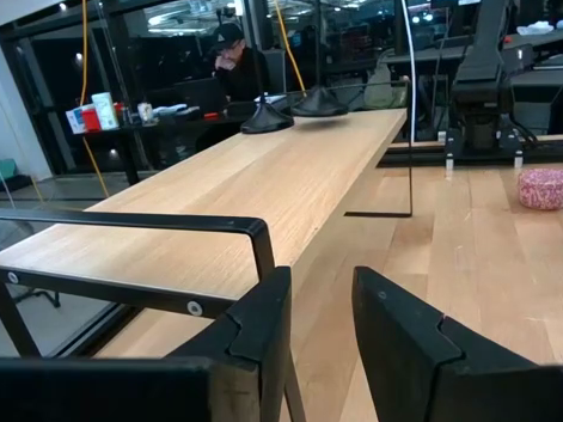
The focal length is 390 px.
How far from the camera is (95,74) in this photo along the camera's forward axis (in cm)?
370.4

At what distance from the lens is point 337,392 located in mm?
286

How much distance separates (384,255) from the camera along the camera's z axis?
17.92 inches

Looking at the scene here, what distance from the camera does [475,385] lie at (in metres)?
0.048

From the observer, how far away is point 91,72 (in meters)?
3.696

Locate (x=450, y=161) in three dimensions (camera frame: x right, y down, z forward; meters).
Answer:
(0.295, -0.086, 0.675)

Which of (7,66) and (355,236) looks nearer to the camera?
(355,236)

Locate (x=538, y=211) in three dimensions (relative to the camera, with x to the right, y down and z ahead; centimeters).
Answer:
(33.3, 0.0, 49.4)

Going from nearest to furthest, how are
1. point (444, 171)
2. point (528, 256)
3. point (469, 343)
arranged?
1. point (469, 343)
2. point (528, 256)
3. point (444, 171)

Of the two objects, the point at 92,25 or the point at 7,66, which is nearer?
the point at 92,25

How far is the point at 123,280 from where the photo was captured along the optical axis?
0.188m

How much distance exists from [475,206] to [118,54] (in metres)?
3.883

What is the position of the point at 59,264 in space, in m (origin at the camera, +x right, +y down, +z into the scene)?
(-0.124, 0.030, 0.215)

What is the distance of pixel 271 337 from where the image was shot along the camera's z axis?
2.60 inches

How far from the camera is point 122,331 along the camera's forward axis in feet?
1.306

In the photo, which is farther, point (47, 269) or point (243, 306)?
point (47, 269)

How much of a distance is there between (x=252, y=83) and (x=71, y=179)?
2691 millimetres

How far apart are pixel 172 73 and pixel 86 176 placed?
5.177 feet

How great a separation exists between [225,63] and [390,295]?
271.6cm

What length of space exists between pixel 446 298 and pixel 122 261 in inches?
11.61

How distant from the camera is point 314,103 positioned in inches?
18.06

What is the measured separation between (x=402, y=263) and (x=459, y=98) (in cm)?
37.3

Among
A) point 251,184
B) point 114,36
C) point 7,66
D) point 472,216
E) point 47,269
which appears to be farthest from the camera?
point 7,66
